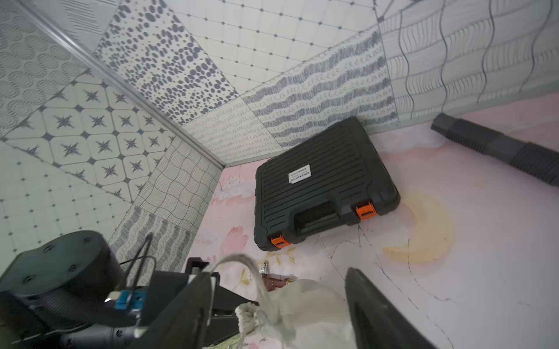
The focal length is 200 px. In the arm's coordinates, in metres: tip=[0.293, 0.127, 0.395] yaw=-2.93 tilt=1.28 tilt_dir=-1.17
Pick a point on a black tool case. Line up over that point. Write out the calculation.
Black tool case: pixel (348, 190)
Where the gripper would land: (400, 344)
Offset right in the image: about -0.001 m
Offset up in the image: about 0.249 m
Image right, in the arm's axes = (cos(yaw), sin(yaw)) = (cos(-2.93), sin(-2.93)) = (-0.978, -0.210)
Image up, in the arm's axes = (-sin(yaw), cos(yaw)) = (0.210, -0.978)
Move = offset right * image right + offset up * image up = -0.001 * (-0.978, -0.210) + 0.249 * (0.210, -0.978) = (0.053, -0.243) m
Target = tip + move = (0.293, 0.127) + (0.053, -0.243) = (0.346, -0.116) m
Length of the move = sqrt(0.053^2 + (-0.243)^2) = 0.249 m
Lined up before the move (within 0.02 m)? 0.249 >= 0.02, so no
